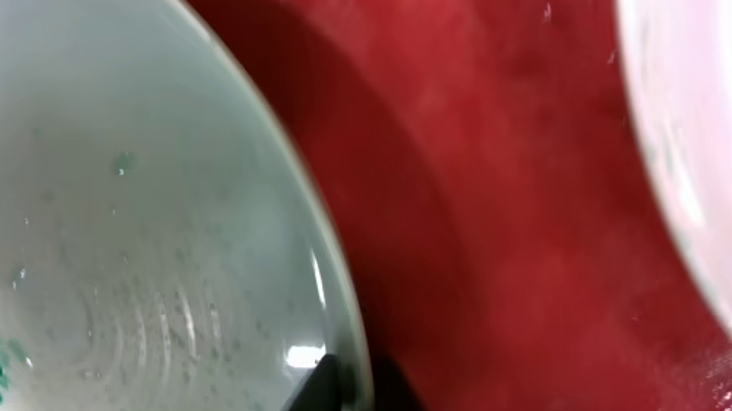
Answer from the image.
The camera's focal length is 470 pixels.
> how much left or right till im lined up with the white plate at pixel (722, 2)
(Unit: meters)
right: 0.052m
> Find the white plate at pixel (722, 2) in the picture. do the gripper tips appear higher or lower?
lower
